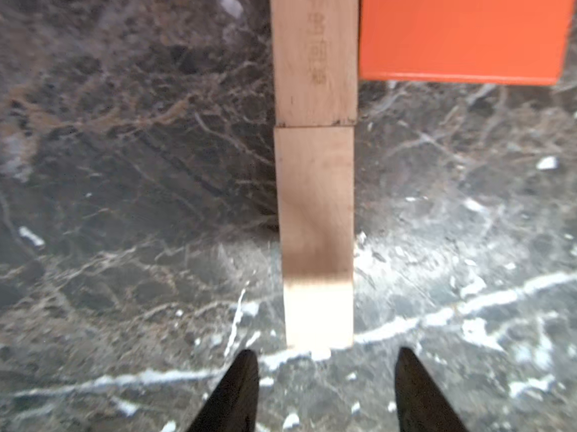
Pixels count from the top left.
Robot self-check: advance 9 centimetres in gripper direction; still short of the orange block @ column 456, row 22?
nope
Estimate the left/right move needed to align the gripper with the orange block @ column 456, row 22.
right by 0.038 metres
